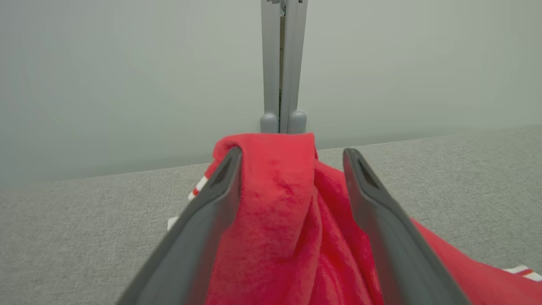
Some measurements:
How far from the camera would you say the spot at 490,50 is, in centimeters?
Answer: 48.7 cm
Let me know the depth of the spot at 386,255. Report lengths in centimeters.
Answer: 6.8 cm
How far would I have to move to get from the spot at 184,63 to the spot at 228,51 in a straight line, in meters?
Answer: 0.087 m
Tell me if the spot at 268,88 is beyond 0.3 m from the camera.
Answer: yes
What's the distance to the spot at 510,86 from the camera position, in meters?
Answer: 0.557 m
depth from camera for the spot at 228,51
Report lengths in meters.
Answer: 0.455 m
